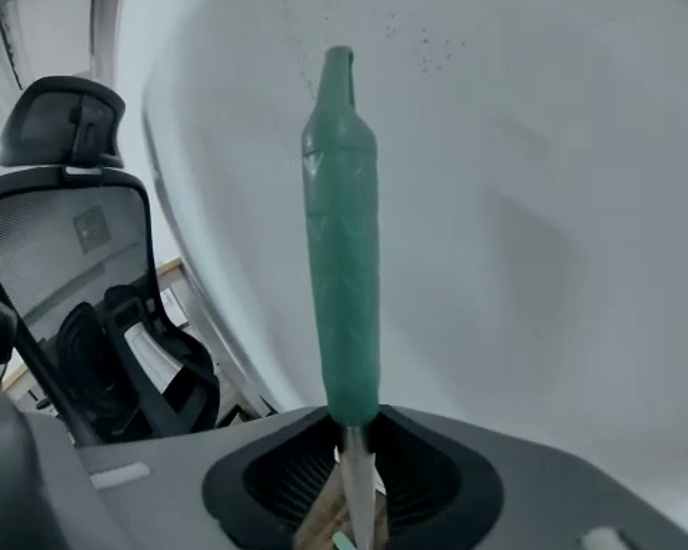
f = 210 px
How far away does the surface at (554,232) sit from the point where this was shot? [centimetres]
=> ~6.3 cm
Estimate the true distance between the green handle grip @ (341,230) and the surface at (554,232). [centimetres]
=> ~8.2 cm
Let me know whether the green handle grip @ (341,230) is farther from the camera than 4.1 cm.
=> Yes
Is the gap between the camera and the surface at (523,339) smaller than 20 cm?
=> Yes
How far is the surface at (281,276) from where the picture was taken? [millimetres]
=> ~219 mm
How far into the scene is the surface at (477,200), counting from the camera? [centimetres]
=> ~7.9 cm
